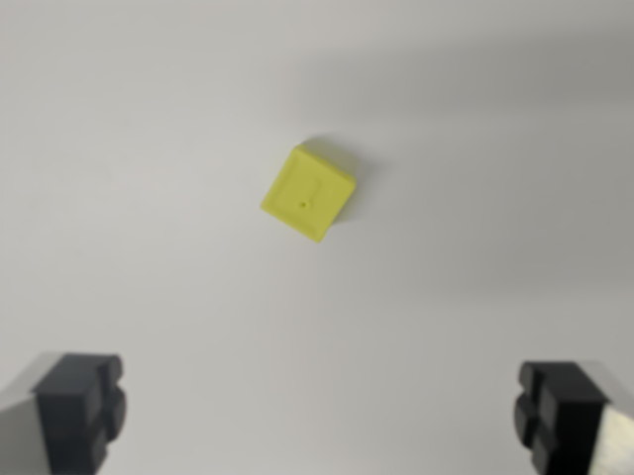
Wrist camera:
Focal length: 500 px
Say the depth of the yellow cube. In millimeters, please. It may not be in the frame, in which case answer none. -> 375 millimeters
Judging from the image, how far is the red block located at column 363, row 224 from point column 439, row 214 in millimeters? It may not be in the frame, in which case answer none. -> none
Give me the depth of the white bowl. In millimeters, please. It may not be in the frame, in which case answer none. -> none
